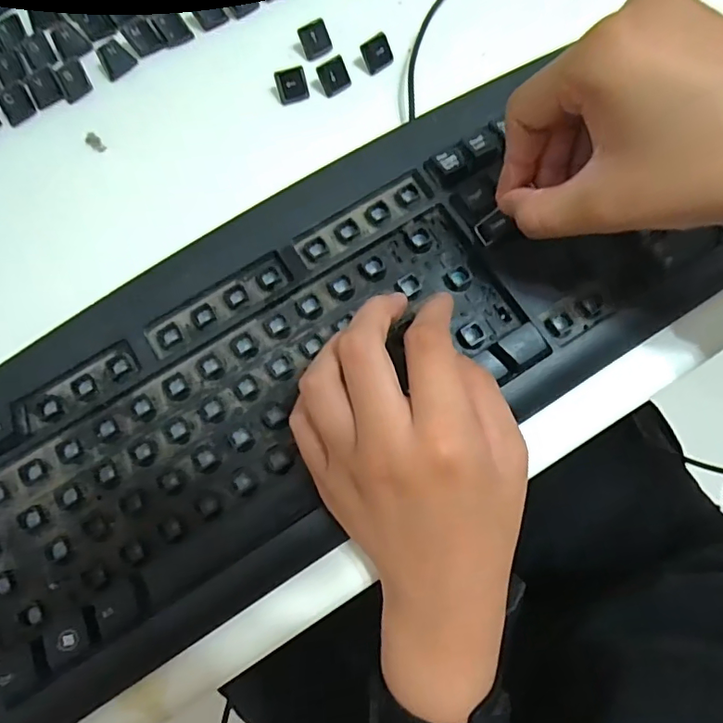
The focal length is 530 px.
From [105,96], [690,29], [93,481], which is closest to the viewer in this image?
[690,29]

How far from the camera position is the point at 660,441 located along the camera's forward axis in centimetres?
50.6

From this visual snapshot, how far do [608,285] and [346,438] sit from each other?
16.4 centimetres

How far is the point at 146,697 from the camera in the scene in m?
0.23

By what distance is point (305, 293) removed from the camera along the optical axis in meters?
0.27

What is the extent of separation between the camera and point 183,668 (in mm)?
235

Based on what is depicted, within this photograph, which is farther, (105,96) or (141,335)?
(105,96)

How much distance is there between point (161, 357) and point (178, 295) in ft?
0.11

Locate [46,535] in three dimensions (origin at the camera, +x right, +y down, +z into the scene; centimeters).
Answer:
(-14.5, 8.0, 24.2)

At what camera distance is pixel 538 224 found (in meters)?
0.22

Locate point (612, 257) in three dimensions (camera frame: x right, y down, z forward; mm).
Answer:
(127, -53, 267)

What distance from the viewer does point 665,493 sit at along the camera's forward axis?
472mm

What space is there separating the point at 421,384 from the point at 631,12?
0.14 meters

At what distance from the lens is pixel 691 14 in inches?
6.79

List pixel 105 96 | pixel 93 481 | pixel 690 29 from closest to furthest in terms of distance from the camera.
pixel 690 29, pixel 93 481, pixel 105 96

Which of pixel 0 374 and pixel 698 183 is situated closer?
pixel 698 183

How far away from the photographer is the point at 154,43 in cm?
32.4

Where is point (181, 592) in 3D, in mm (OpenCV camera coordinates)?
(-79, 101, 231)

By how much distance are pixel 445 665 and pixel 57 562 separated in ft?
0.58

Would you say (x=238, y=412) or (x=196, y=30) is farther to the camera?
(x=196, y=30)

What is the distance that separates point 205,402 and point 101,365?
5.5cm

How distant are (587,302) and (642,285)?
0.095ft

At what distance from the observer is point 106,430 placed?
10.00 inches
